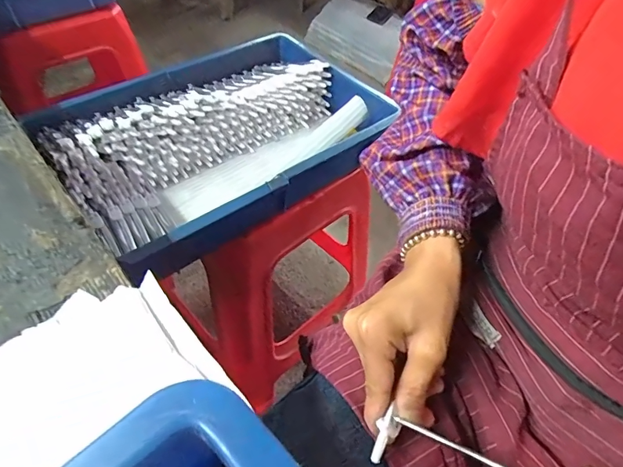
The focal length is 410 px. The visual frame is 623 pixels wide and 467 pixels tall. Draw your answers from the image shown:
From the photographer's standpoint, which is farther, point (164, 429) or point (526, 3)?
point (526, 3)

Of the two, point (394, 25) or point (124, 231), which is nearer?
point (124, 231)

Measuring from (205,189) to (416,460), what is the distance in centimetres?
39.8

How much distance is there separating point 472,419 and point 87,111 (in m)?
0.563

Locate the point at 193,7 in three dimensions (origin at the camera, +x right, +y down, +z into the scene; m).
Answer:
(-0.464, -0.890, 1.617)

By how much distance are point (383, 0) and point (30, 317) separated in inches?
74.25

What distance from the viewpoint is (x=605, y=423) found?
0.882ft

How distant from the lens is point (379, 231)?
1.107 metres

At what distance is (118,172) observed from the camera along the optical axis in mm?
491

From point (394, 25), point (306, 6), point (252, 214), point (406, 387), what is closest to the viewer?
point (406, 387)

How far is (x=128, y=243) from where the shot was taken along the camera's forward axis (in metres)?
0.473

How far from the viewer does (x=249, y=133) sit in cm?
58.7

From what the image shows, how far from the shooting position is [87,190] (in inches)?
18.55

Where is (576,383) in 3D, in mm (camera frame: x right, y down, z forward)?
(177, 101, 275)

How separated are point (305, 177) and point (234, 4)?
1701mm

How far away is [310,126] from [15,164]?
40.7 centimetres

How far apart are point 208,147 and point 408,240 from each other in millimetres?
339

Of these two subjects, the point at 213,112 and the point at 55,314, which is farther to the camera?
the point at 213,112

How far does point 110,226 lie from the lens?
48.7cm

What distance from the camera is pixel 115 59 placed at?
38.29 inches

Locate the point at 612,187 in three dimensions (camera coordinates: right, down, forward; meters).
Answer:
(0.137, -0.021, 0.187)

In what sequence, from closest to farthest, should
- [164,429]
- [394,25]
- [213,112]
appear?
[164,429]
[213,112]
[394,25]

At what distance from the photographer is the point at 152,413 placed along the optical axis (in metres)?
0.127
